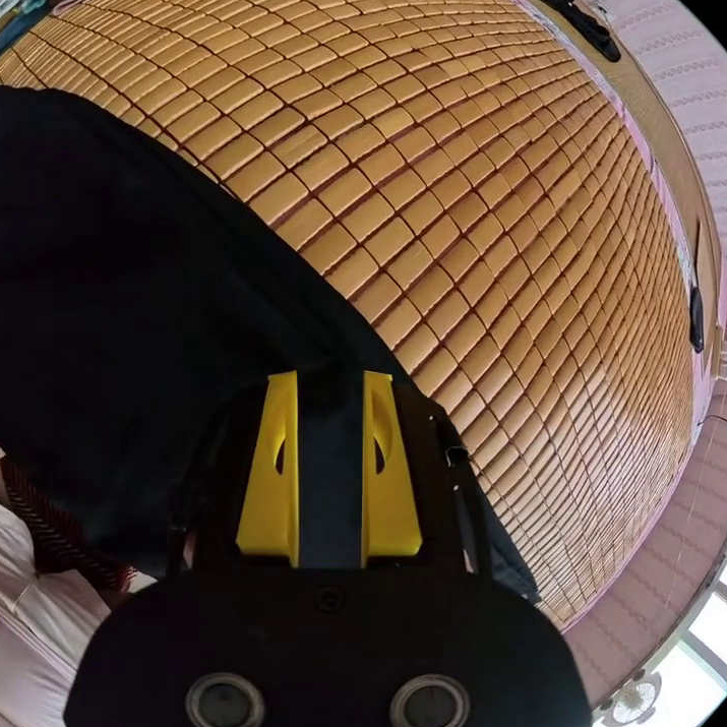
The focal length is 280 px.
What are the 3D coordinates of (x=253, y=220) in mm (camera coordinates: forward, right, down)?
(136, -58, -79)

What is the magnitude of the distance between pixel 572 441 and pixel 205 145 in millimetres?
392

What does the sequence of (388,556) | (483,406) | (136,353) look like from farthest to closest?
(483,406), (136,353), (388,556)

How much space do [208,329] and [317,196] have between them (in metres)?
0.10

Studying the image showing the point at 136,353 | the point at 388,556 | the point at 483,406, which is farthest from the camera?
the point at 483,406

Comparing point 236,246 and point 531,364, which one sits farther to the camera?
point 531,364

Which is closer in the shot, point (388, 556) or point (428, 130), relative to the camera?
point (388, 556)

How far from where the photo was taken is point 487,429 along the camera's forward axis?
0.20 metres

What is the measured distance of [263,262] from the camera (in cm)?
14.2

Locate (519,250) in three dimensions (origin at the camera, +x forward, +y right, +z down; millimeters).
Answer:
(198, 123, -88)

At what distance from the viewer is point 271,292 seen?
0.15 m

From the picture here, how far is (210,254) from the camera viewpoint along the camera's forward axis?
132mm

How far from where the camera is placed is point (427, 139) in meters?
0.17

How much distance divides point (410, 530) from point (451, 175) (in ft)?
0.70

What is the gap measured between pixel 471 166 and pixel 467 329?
125 millimetres

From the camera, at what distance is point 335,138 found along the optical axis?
0.15 meters

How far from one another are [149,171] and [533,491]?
38.8 cm

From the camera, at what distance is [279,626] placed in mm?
36

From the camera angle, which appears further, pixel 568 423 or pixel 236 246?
pixel 568 423

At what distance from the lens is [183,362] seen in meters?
0.14

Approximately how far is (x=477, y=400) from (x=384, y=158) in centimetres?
17.7

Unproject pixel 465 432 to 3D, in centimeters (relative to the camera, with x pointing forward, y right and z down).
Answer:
(20.0, 7.6, 5.0)

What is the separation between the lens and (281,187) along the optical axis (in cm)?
14.2
